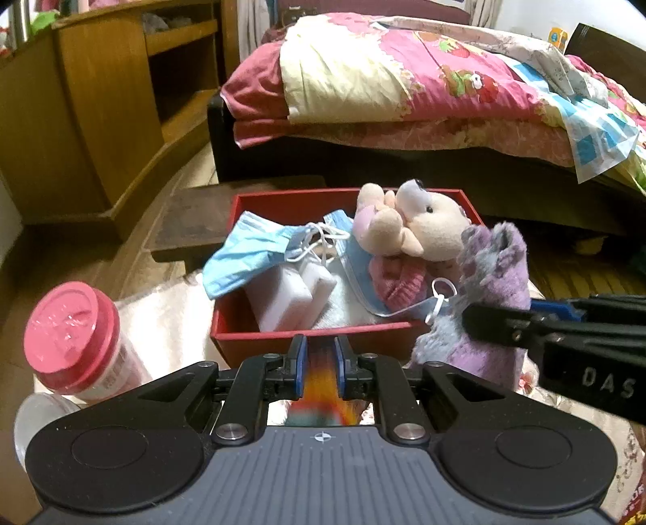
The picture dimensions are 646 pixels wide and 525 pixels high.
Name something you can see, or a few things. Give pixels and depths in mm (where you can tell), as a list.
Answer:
- clear jar (36, 420)
- purple fuzzy sock (492, 283): 131 mm
- wooden cabinet (101, 101): 475 mm
- pink quilt (423, 81): 373 mm
- pink-lidded jar (77, 339): 133 mm
- red box (283, 343)

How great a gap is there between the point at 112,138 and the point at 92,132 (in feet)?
0.260

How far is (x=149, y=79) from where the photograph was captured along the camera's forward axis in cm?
63.8

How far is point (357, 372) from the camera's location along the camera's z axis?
0.098 metres

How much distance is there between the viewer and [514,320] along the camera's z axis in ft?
0.367

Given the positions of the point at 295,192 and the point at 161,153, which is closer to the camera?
the point at 295,192

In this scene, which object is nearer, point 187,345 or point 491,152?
point 187,345

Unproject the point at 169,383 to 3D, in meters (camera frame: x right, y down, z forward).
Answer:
(-0.048, 0.035, 0.082)

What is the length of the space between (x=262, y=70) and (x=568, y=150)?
60.0 cm

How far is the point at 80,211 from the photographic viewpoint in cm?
60.3

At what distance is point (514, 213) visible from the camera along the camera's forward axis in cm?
57.0

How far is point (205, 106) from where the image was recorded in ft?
3.460

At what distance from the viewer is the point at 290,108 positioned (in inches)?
15.74

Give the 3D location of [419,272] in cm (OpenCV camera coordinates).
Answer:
(7.8, 0.0, 23.5)

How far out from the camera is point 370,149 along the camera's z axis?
0.467m

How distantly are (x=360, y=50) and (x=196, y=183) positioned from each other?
70.6cm

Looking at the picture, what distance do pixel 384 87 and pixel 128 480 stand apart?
47.7cm

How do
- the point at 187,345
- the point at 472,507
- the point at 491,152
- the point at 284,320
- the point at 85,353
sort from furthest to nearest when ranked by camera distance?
the point at 491,152
the point at 187,345
the point at 284,320
the point at 85,353
the point at 472,507
